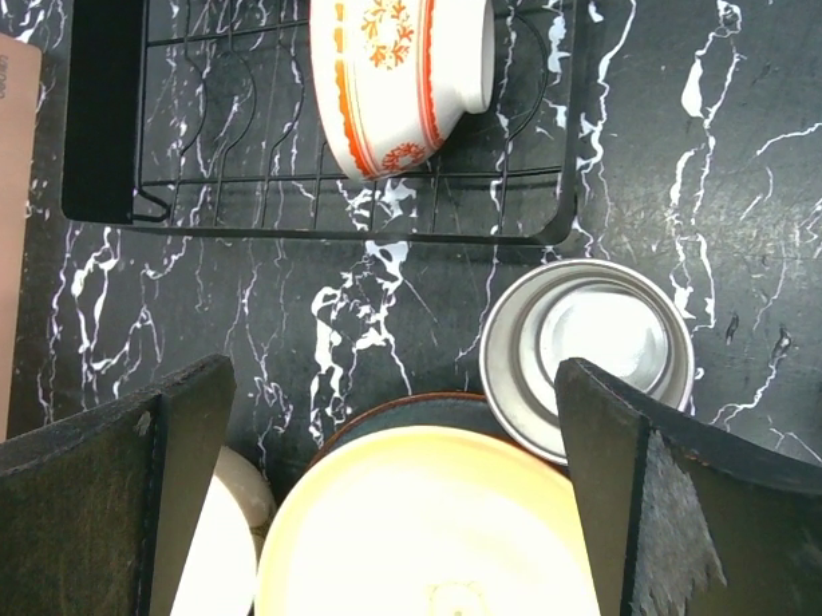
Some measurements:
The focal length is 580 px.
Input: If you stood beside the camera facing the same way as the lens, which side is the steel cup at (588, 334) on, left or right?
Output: Right
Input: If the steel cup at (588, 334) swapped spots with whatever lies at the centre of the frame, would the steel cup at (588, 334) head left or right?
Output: Left
